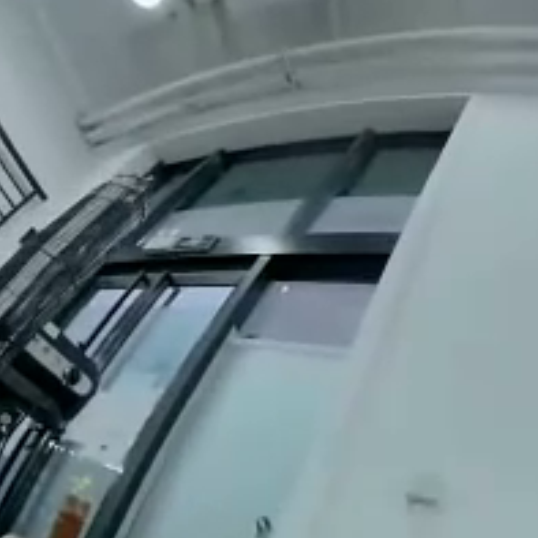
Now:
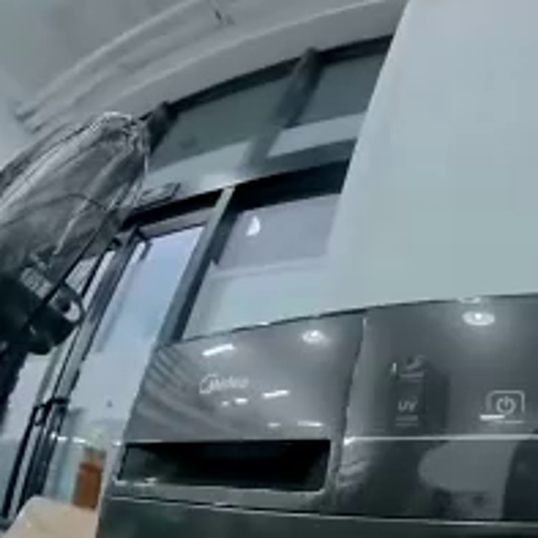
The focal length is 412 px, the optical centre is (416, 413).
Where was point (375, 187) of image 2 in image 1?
[412, 286]
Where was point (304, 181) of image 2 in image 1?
[341, 265]
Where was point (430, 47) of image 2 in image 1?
[483, 154]
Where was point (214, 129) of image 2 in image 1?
[265, 186]
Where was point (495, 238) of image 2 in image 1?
[517, 373]
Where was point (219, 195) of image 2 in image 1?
[255, 260]
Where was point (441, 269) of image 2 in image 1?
[458, 395]
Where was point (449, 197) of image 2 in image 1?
[477, 321]
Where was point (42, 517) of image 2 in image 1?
out of view
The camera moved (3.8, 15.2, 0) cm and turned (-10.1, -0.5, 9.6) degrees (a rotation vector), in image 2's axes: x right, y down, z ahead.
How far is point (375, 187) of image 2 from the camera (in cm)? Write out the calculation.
In image 1: (412, 286)
Lens distortion: too large to triangulate
Depth ≈ 148.4 cm
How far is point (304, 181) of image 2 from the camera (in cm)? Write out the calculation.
In image 1: (341, 265)
Lens distortion: too large to triangulate
Depth ≈ 213.6 cm
